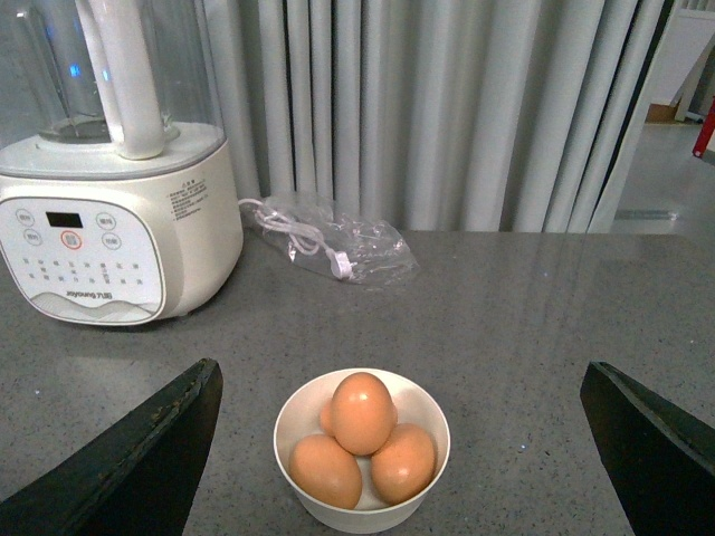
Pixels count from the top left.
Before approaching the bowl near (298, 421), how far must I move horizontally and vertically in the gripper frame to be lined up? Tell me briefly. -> Shift 0.052 metres left and 0.185 metres down.
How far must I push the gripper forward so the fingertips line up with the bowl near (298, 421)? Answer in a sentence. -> To be level with the bowl near (298, 421), the gripper must still advance 0.149 metres.
